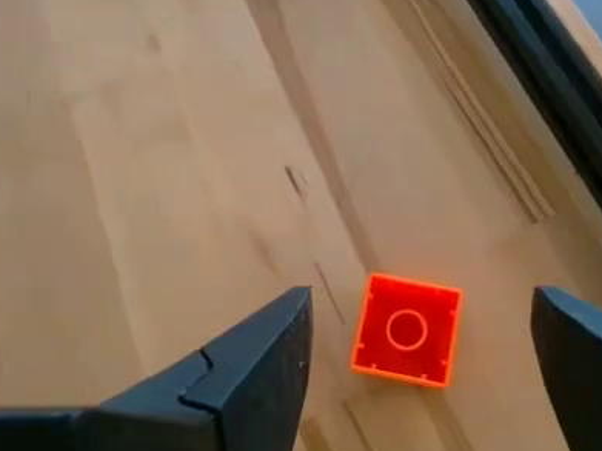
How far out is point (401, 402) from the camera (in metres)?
0.174

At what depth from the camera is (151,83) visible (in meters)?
0.236

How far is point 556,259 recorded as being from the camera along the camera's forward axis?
18.2 centimetres

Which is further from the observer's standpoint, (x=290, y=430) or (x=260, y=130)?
(x=260, y=130)

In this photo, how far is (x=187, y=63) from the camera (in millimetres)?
238

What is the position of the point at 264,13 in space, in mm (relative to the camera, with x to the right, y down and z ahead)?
(-17, -101, 242)

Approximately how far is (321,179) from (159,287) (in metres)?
0.076

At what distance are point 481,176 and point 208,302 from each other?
11.9 cm

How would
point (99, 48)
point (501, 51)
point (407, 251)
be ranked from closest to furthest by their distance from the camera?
1. point (407, 251)
2. point (501, 51)
3. point (99, 48)

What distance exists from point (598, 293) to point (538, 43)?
108 millimetres

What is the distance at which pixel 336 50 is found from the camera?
229 millimetres

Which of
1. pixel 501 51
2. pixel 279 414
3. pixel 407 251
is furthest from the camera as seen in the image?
pixel 501 51

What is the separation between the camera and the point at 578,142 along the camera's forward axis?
0.189 m

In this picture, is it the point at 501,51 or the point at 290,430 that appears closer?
the point at 290,430

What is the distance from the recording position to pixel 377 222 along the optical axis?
7.82 inches

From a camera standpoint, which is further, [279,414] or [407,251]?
[407,251]

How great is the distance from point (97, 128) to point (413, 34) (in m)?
0.146

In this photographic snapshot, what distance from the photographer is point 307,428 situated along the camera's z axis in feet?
0.580

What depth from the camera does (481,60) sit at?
21.7 centimetres

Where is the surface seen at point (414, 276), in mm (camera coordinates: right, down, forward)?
(44, 19, 189)

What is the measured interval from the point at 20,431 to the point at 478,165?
0.623 feet

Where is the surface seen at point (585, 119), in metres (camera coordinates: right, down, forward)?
(0.113, -0.043, 0.183)

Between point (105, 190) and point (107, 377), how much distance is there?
0.075 m
